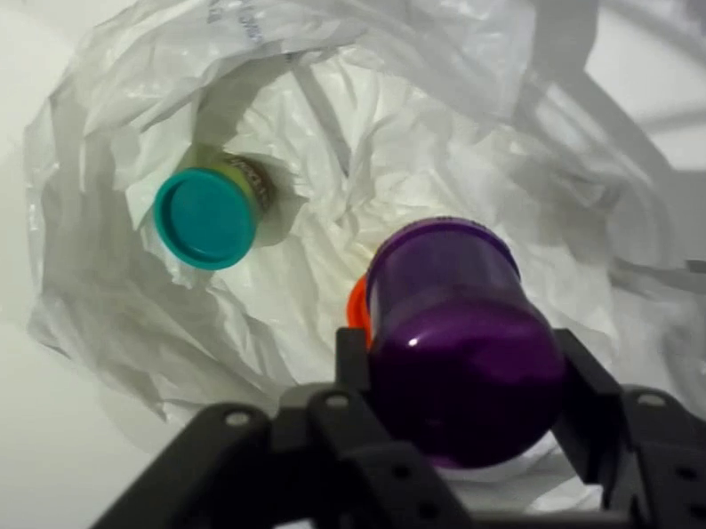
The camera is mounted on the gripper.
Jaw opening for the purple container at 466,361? Somewhere near 1.5 in.
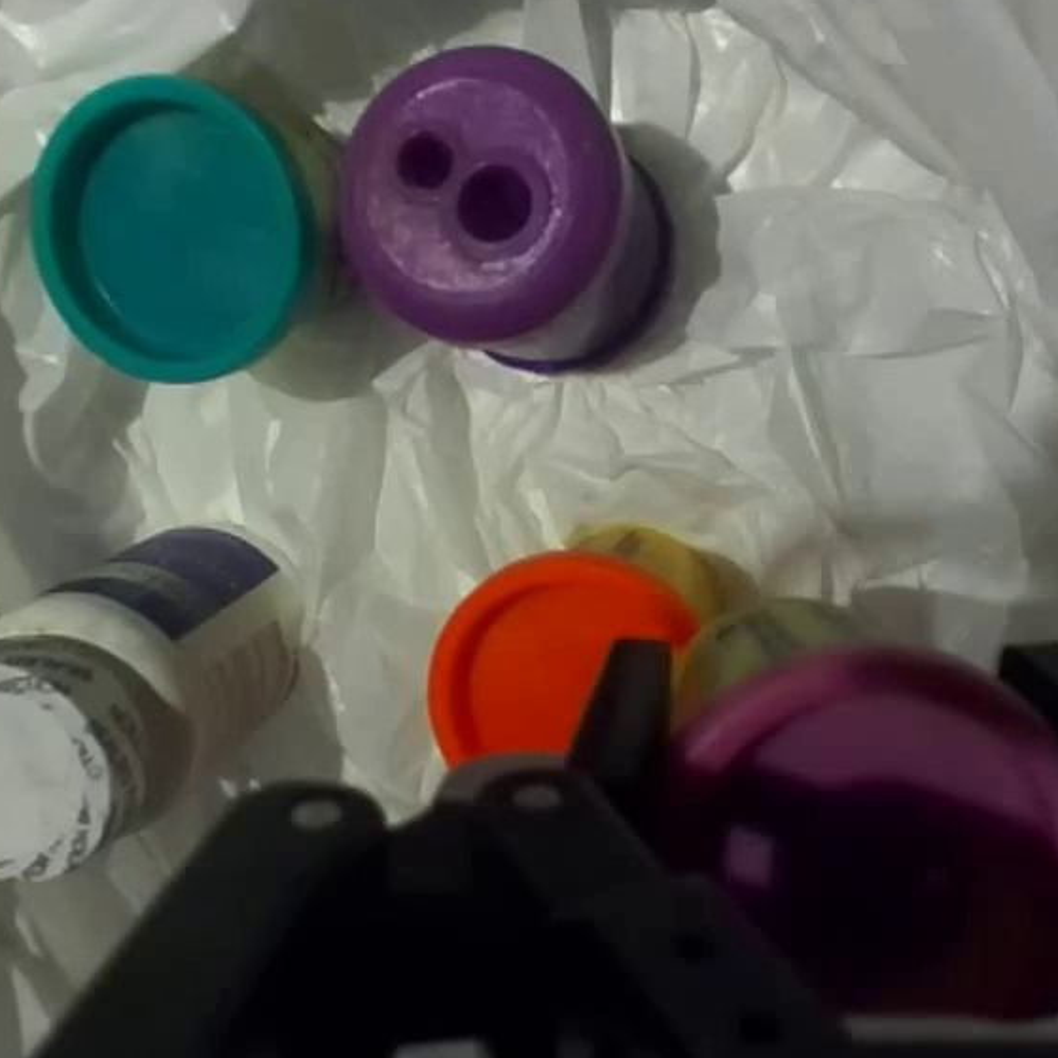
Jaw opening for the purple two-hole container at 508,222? Somewhere near 1.7 in.
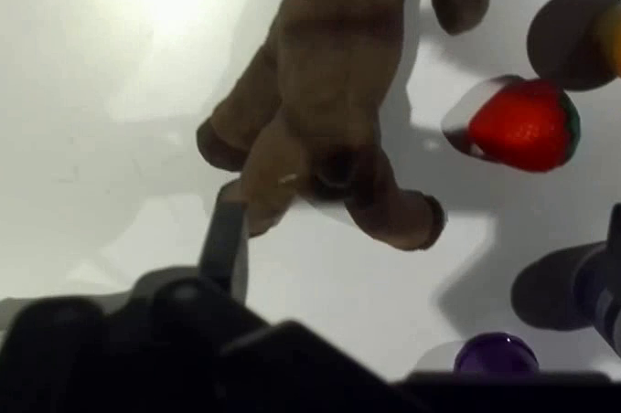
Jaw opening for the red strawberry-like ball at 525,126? Somewhere near 1.8 in.
